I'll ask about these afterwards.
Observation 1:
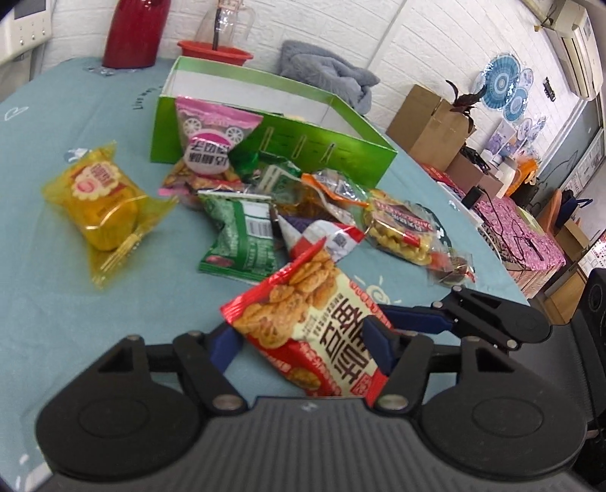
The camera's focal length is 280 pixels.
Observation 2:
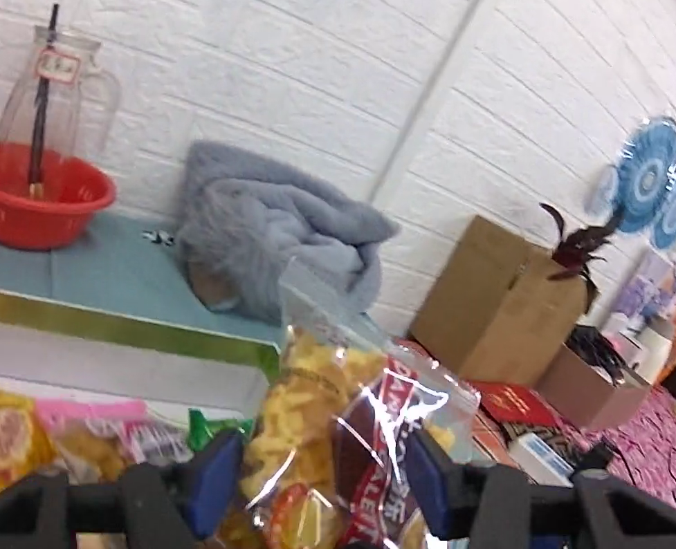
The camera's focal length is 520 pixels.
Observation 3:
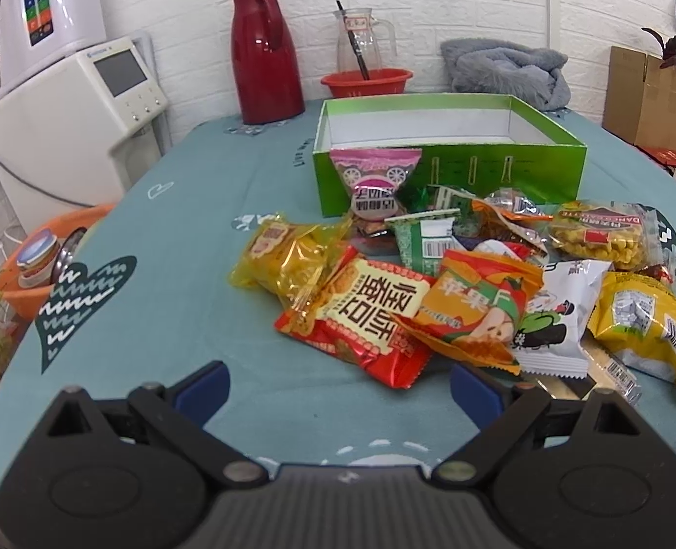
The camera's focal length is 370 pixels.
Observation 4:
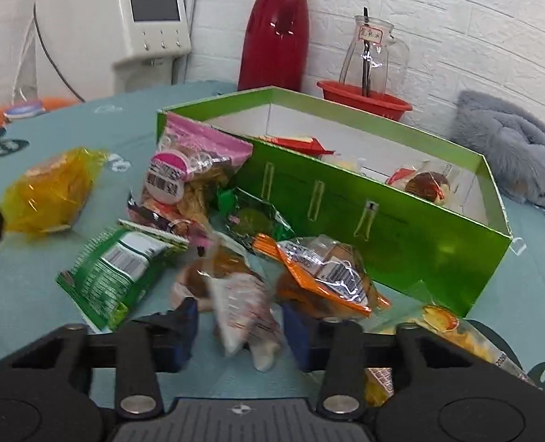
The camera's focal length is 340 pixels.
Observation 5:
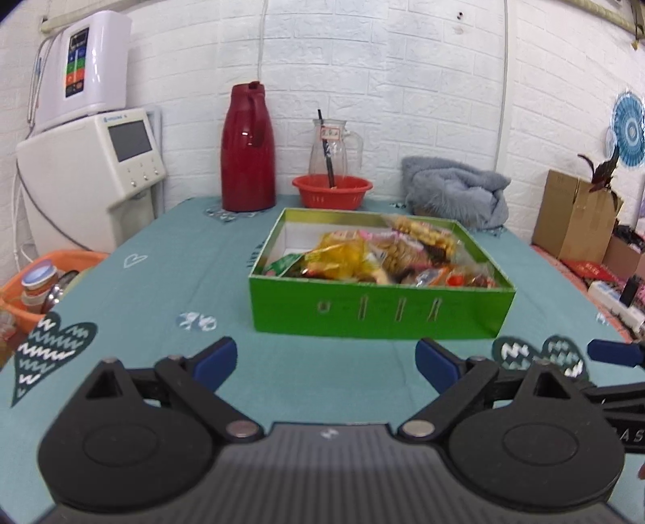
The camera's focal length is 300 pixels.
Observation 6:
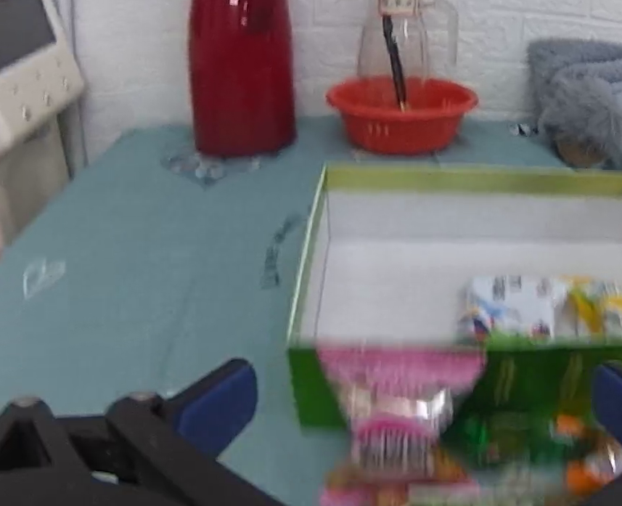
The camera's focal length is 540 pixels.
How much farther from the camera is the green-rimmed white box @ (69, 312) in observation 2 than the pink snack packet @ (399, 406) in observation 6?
5.4 cm

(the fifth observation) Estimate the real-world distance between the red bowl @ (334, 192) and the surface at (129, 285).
roughly 42.7 cm

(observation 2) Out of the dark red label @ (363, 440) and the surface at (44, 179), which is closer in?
the dark red label @ (363, 440)

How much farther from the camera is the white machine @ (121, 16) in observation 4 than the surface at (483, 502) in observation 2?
50.9 cm

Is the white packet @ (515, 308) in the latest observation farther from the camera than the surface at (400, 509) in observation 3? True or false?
true

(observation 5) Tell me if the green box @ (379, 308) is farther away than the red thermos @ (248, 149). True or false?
false

